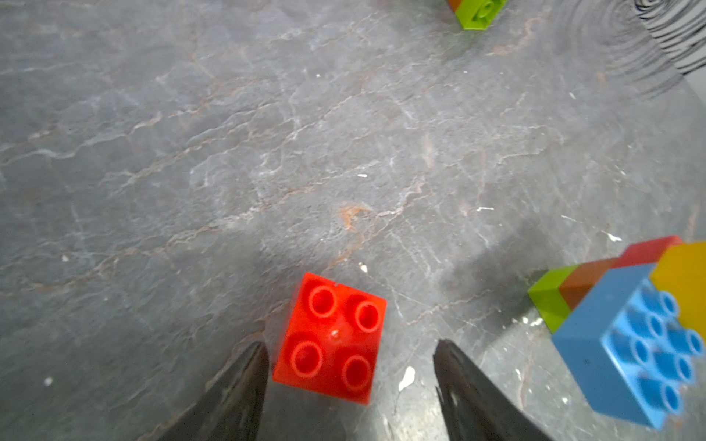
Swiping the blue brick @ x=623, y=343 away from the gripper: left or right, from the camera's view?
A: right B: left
A: right
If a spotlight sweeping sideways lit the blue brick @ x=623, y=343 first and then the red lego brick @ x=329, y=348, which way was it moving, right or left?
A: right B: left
B: left
